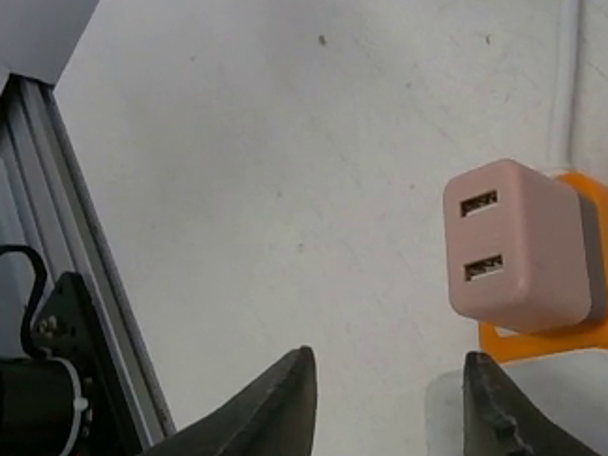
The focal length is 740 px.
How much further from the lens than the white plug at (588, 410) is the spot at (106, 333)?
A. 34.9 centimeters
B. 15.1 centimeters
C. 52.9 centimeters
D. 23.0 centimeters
A. 34.9 centimeters

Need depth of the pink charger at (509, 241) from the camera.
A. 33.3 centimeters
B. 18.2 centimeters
B. 18.2 centimeters

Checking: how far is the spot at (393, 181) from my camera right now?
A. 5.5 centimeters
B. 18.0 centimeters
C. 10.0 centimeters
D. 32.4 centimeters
D. 32.4 centimeters

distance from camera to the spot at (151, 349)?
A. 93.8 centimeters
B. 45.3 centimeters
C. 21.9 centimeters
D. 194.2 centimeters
B. 45.3 centimeters

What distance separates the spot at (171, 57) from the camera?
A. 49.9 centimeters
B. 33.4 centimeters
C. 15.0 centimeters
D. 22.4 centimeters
A. 49.9 centimeters

